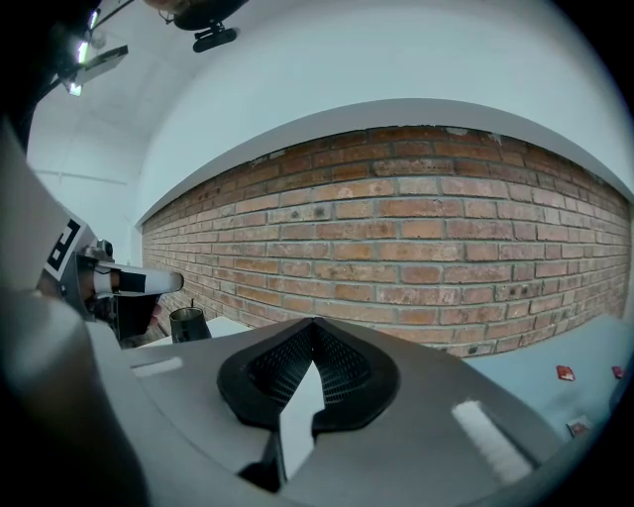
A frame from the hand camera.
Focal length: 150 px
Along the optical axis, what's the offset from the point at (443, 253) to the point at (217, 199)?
Around 31.9 cm deeper.
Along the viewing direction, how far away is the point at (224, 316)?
62.9 cm, roughly.
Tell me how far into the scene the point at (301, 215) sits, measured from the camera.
Close to 46.1 cm.
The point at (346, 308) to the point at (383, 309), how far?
They're about 10.6 cm apart.
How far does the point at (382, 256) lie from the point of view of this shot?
About 37.4 cm.
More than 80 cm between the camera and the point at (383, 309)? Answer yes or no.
No.
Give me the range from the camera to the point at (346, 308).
The depth is 41.2 cm.
